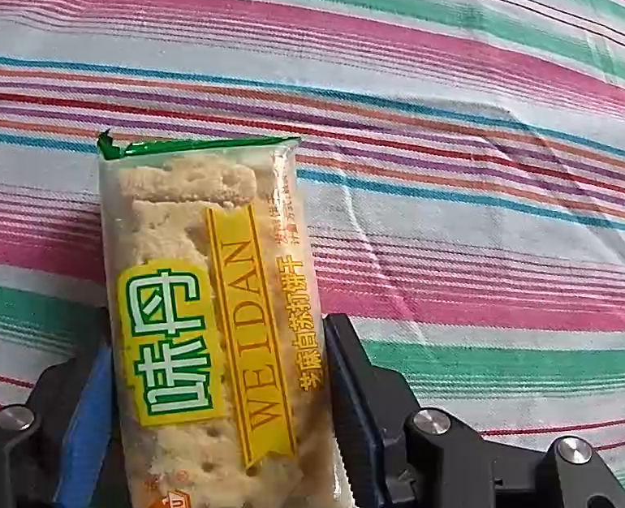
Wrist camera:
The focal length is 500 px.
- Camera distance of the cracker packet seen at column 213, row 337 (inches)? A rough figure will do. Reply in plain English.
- It's about 4 inches away.
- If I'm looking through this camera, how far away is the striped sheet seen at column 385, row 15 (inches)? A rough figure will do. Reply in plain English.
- Depth: 7 inches.
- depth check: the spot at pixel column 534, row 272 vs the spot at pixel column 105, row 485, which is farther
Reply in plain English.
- My answer is the spot at pixel column 534, row 272.
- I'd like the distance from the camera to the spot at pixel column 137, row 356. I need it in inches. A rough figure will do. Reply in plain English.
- Somewhere near 4 inches.
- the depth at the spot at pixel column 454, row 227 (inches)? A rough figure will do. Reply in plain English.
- Looks like 6 inches.
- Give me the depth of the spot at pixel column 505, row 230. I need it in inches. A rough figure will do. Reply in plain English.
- It's roughly 6 inches from the lens.
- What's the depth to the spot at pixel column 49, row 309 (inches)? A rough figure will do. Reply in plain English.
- Approximately 5 inches.
